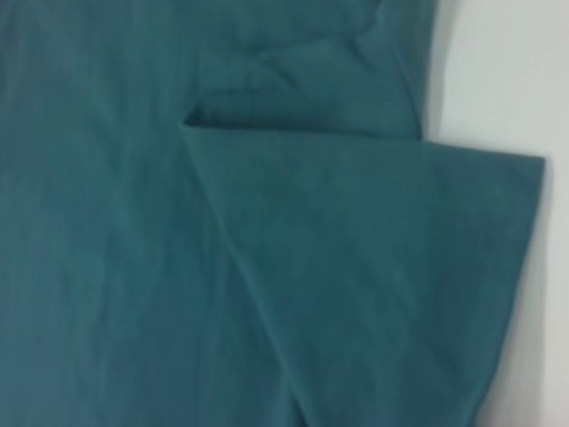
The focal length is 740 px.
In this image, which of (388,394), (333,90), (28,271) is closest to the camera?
(388,394)

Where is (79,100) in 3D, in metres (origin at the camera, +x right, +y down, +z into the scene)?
(-0.096, -0.053, 0.347)

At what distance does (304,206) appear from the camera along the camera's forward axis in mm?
268

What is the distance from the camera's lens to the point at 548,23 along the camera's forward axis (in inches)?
9.84

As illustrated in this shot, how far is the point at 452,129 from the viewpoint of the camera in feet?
0.833

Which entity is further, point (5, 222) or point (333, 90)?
point (5, 222)

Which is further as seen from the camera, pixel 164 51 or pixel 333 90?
pixel 164 51

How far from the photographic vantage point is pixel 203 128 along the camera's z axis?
0.303 metres

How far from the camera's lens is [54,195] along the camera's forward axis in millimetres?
334

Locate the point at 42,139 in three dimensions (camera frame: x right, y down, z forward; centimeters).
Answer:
(-11.4, -3.5, 35.1)

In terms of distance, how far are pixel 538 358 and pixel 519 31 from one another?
0.361ft

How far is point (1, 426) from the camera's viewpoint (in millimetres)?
307

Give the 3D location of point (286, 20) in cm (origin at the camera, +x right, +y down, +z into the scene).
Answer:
(0.1, -7.9, 30.3)

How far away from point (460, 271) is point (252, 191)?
0.085m

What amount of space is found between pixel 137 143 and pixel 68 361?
9.4cm

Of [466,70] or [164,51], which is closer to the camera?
[466,70]

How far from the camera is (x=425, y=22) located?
10.59 inches

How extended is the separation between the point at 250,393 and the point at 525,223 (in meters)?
0.108

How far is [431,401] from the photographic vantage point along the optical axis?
226 millimetres

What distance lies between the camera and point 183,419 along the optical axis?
26.7cm

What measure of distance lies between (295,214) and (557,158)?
0.295 ft

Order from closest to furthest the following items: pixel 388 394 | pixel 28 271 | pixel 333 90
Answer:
pixel 388 394 < pixel 333 90 < pixel 28 271

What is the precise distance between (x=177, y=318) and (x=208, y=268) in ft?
0.071
